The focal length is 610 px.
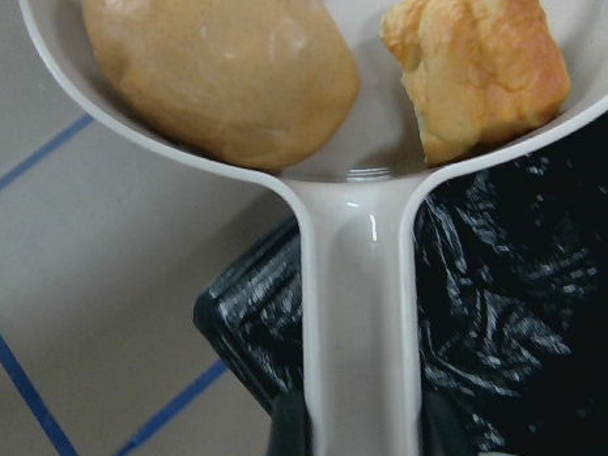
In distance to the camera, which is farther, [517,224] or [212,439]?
[212,439]

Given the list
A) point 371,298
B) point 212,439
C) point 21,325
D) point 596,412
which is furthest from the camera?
point 21,325

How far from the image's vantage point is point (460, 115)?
19.8 centimetres

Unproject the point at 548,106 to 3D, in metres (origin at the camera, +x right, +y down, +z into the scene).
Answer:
(0.079, -0.040, 0.195)

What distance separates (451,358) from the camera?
14.10 inches

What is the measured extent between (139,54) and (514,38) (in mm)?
119

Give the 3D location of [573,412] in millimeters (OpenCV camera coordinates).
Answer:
(153, 105, 345)

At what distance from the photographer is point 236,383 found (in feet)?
1.326

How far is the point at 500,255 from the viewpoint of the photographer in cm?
36.7

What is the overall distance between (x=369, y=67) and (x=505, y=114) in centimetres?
5.8

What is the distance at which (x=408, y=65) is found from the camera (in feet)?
0.691

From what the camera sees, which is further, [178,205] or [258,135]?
[178,205]

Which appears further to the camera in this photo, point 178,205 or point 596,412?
point 178,205

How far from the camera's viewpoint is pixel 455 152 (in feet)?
0.666

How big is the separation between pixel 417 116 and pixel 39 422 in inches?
13.36

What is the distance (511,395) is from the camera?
13.76 inches

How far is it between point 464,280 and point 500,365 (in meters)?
0.053

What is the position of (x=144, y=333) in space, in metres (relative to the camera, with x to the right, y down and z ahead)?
(-0.110, 0.073, 0.422)

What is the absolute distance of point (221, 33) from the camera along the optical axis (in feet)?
0.616

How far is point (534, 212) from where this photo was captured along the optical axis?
14.62 inches

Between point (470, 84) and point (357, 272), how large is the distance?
76 mm

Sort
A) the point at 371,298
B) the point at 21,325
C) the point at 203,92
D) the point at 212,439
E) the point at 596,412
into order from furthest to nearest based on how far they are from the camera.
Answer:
the point at 21,325, the point at 212,439, the point at 596,412, the point at 203,92, the point at 371,298

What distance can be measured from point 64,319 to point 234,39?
310 mm
